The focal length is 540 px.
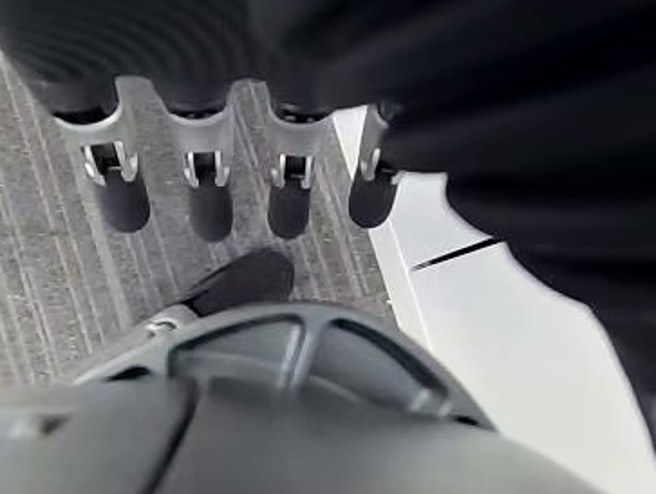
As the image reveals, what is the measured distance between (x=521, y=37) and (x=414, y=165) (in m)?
0.027

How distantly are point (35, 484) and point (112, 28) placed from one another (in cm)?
8.3

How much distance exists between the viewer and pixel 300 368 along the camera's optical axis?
14.2cm

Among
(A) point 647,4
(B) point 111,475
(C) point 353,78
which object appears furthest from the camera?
(B) point 111,475

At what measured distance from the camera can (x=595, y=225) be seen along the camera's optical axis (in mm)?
72

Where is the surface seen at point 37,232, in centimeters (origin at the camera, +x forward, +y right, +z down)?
(51.6, -28.2, -1.4)

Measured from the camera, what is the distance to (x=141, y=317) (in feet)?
1.727

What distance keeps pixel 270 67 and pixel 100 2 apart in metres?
0.026

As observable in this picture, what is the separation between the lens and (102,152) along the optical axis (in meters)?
0.139

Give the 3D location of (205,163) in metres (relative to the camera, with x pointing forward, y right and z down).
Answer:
(0.156, -0.035, -0.024)

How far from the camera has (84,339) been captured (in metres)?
0.517

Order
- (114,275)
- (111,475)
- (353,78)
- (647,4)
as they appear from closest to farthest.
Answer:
(647,4)
(353,78)
(111,475)
(114,275)

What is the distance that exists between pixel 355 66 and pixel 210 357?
9.2 centimetres

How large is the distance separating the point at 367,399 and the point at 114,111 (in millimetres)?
95

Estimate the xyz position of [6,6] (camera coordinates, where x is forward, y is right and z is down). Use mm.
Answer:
(75, -46, -34)

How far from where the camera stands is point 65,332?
0.515m

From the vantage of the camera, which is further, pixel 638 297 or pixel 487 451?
pixel 487 451

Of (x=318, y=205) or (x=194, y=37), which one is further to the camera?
(x=318, y=205)

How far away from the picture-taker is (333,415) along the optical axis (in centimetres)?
12.7

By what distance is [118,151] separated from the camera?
5.51 inches

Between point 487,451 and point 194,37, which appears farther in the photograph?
point 487,451

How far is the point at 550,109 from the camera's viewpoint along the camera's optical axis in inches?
2.50

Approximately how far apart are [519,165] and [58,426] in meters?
0.106
